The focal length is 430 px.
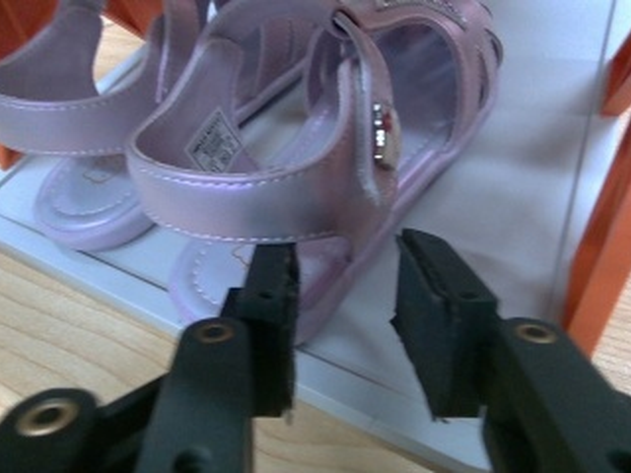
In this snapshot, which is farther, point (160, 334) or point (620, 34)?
point (620, 34)

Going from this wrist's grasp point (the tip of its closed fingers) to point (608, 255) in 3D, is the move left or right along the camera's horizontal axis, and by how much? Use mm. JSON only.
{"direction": "right", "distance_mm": 58}

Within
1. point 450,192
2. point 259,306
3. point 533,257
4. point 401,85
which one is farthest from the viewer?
point 401,85

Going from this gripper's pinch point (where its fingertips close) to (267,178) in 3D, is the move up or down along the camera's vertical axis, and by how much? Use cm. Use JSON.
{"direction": "up", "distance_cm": 1.7}

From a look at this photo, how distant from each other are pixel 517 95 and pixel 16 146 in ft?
0.610

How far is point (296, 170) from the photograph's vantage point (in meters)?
0.080

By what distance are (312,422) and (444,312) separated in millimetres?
67

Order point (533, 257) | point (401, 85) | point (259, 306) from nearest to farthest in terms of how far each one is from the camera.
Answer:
1. point (259, 306)
2. point (533, 257)
3. point (401, 85)

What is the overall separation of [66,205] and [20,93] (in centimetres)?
4.0

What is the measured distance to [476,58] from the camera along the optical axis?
154 mm

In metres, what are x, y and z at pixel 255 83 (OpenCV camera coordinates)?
(-0.026, -0.066, 0.185)

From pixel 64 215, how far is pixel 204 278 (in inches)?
2.49

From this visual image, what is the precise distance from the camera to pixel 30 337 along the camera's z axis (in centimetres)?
15.1

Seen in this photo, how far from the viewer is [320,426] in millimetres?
121

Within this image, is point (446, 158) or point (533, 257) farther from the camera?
point (446, 158)

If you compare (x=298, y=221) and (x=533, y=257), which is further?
(x=533, y=257)

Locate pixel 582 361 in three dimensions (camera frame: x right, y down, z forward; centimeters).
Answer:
(3.8, 1.8, 6.2)

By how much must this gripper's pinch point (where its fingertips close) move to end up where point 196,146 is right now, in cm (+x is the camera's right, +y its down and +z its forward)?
(-4.0, -3.1, 0.3)

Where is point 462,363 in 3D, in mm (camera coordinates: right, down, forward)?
(25, 22, 73)

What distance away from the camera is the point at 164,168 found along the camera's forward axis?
8.2cm

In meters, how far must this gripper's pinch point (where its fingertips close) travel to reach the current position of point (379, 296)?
0.027

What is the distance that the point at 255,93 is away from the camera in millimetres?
187

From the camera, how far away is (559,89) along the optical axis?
17.9 cm

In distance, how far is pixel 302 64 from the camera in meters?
0.201

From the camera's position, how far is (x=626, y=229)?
0.308ft

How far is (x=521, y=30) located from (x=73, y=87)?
20.4 centimetres
